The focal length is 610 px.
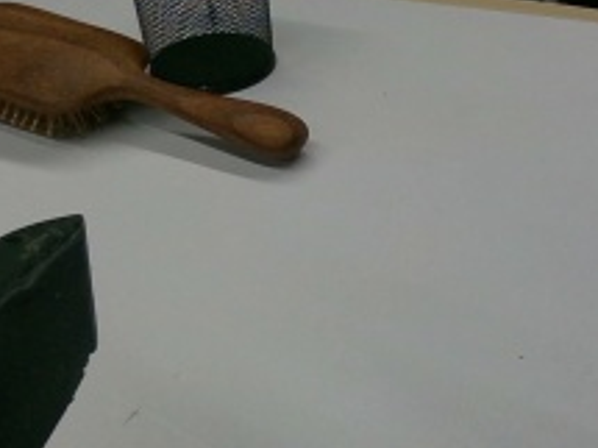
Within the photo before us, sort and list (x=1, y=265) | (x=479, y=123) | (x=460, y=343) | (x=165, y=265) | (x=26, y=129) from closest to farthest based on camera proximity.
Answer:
(x=1, y=265) → (x=460, y=343) → (x=165, y=265) → (x=479, y=123) → (x=26, y=129)

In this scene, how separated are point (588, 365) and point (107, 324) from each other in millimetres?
171

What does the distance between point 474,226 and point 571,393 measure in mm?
85

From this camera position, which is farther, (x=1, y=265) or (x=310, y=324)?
(x=310, y=324)

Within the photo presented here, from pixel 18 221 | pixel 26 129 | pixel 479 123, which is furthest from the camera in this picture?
pixel 26 129

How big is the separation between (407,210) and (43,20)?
0.241 m

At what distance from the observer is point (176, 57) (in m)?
0.354

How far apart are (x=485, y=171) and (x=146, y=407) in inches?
7.30

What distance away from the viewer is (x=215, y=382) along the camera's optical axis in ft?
0.677

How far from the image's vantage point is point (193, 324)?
22.7 centimetres

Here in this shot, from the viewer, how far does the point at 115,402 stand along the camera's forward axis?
203 millimetres

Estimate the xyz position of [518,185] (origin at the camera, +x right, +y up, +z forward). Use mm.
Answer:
(102, 18, 278)

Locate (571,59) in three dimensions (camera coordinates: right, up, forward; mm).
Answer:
(171, 103, 370)

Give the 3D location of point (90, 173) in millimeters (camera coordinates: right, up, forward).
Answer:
(-106, 26, 308)

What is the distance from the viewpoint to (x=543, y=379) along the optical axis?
0.650 ft

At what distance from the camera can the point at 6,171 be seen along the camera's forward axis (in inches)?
12.38

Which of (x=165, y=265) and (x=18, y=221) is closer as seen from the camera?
(x=165, y=265)

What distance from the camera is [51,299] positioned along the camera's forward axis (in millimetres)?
78

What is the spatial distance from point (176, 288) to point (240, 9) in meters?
0.180

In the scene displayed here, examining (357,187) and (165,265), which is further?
(357,187)

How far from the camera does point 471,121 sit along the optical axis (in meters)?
0.324

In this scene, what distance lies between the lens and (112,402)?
0.667ft

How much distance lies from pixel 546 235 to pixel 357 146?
106 millimetres
